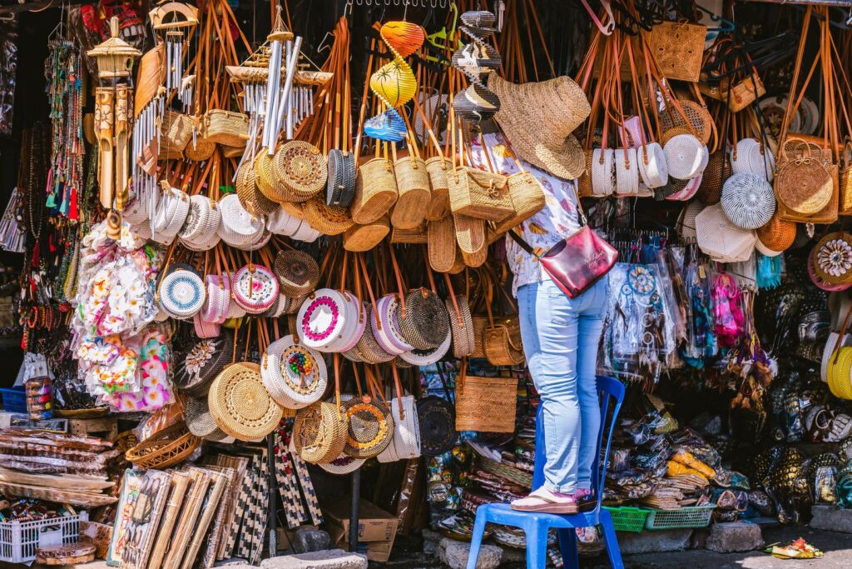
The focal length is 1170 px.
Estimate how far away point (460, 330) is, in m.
5.832
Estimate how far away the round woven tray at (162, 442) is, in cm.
575.0
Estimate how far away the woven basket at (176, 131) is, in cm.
532.4
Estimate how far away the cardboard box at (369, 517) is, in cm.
610.2
